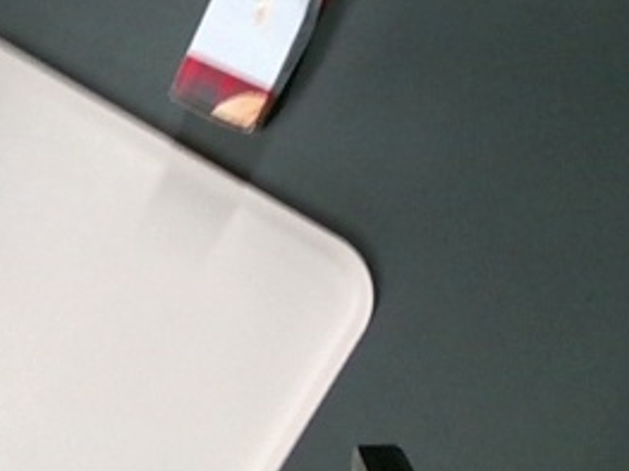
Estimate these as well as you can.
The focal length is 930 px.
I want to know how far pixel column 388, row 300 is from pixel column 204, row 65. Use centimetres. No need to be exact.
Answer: 16 cm
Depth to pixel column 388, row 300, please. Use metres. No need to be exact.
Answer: 0.47 m
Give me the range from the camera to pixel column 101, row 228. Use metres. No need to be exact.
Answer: 0.46 m
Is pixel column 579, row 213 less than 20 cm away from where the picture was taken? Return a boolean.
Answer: false
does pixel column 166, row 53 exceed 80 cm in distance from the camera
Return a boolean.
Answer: false
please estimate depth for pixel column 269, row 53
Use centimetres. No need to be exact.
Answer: 39 cm
